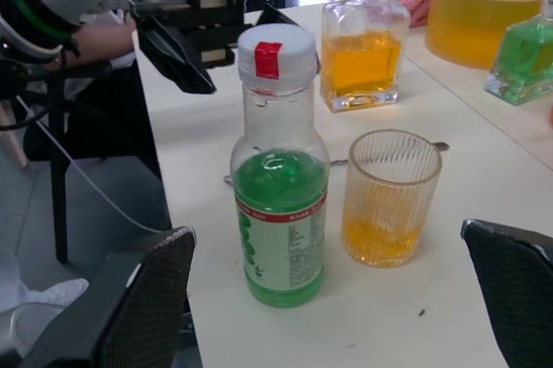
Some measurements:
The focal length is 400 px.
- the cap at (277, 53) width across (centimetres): 4
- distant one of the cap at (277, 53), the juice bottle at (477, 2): juice bottle
